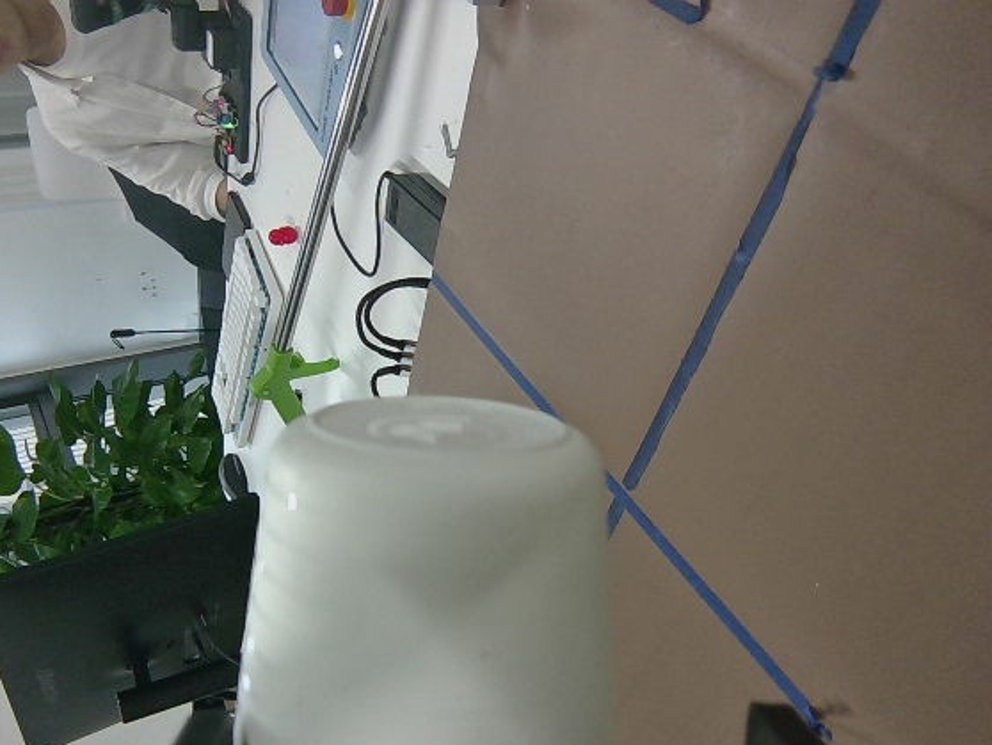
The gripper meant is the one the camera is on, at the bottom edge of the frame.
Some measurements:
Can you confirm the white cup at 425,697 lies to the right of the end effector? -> No.
